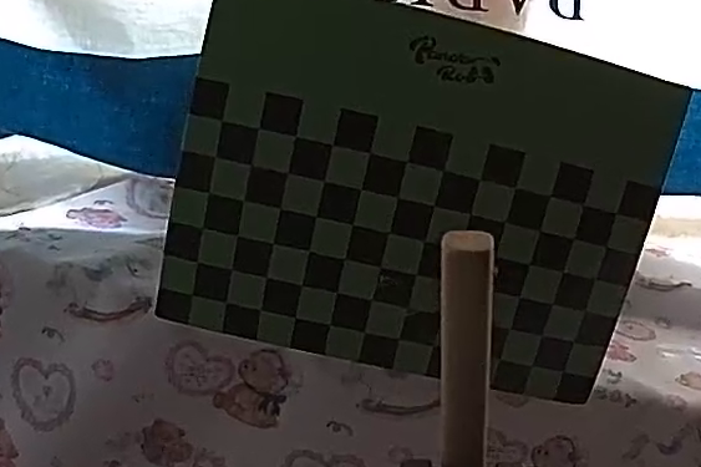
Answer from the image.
(1) How wide must the gripper open to fit around the green checkered board, in cm?
Solution: Roughly 17.2 cm
